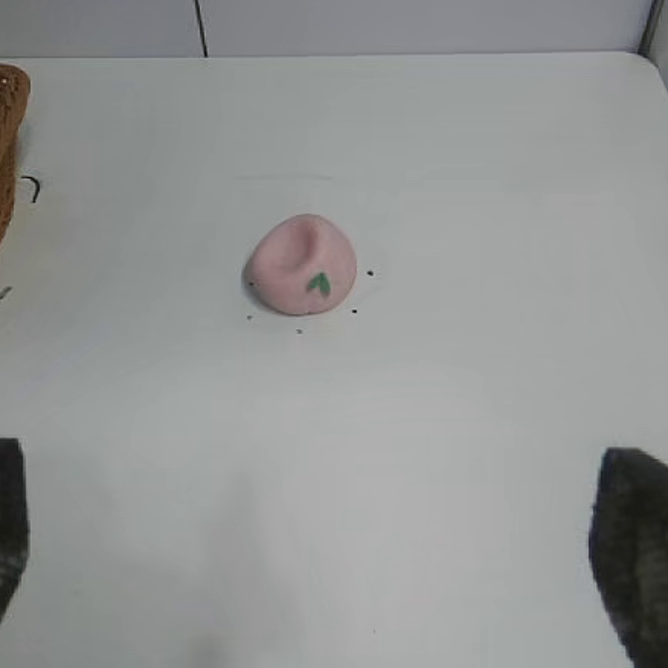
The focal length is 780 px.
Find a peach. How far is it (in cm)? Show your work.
Location: (299, 267)
Edge pixels: (265, 307), (342, 231)
Apparent size = √((342 − 265)² + (307 − 231)²) = 108 px
True size ≈ 6.7 cm
Depth = focal length × true size / apparent size = 780 × 6.7 / 108 = 48.4 cm
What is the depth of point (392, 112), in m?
0.638
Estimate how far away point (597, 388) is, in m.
0.435
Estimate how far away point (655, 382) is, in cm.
43.6
